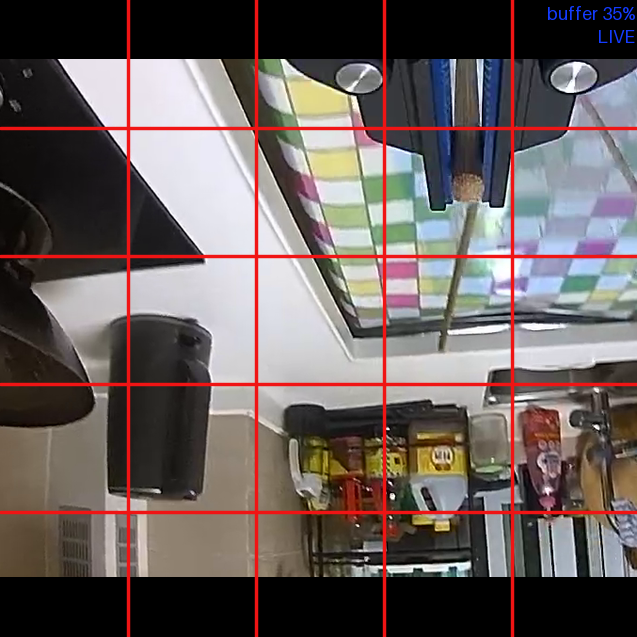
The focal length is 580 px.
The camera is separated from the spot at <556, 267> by seven hundred eighteen millimetres.
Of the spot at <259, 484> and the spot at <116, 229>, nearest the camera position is the spot at <116, 229>.
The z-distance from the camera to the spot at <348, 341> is nine hundred twenty-three millimetres.
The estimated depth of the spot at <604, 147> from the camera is three hundred thirty-nine millimetres.
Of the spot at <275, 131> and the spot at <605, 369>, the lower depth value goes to the spot at <275, 131>.
